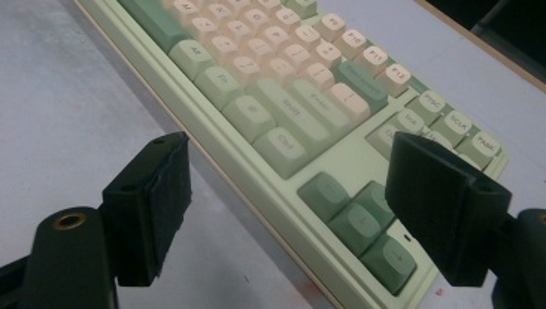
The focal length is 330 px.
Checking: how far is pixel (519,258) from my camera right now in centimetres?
6.4 centimetres.
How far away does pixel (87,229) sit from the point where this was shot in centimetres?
6.4 centimetres.
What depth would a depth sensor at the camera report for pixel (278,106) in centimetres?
16.2 centimetres.
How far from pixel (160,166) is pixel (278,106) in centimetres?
9.3 centimetres.
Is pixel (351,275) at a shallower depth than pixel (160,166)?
No.
